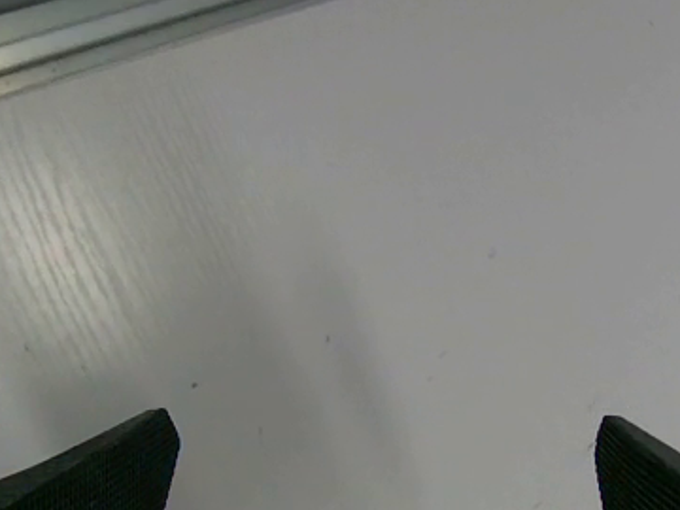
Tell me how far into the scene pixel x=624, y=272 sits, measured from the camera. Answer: About 468 mm.
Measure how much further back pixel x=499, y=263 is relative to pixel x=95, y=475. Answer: About 304 mm.
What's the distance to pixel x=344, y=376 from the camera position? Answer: About 368 mm.
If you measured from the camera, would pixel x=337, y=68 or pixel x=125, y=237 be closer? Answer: Pixel x=125, y=237.
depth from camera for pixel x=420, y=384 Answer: About 389 mm.
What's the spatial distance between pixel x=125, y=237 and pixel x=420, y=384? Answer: About 165 mm.
